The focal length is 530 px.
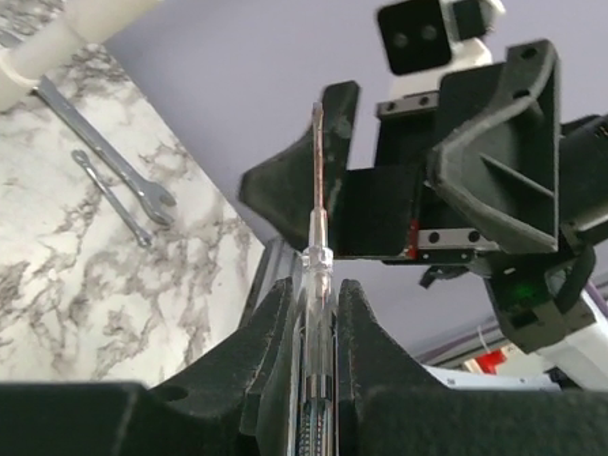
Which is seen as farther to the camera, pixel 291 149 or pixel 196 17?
pixel 196 17

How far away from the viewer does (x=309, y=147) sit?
0.830 ft

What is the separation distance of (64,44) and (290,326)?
35.7 cm

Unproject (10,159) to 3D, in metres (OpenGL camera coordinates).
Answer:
(-0.230, 0.053, -0.433)

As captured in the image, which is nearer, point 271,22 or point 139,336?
point 139,336

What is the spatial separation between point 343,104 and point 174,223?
1.119 feet

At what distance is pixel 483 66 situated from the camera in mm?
261

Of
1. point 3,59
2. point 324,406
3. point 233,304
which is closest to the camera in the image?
point 324,406

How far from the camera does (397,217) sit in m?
0.262

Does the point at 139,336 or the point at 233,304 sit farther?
the point at 233,304

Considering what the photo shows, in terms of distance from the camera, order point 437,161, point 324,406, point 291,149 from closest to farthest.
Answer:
point 324,406
point 437,161
point 291,149

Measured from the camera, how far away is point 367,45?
0.614 m

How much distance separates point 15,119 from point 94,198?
8.9 centimetres

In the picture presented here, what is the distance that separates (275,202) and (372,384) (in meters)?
0.159

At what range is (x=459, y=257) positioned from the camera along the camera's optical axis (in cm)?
25.1

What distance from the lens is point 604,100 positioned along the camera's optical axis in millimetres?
617

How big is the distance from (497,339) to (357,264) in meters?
0.237

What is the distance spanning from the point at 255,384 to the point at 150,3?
0.354 metres

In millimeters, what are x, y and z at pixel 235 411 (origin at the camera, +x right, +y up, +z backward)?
(-8, -22, -64)

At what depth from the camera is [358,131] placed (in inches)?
26.04

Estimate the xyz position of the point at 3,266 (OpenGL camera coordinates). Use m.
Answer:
(-0.210, -0.027, -0.387)

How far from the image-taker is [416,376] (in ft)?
0.264

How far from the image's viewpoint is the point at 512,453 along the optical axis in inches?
1.19
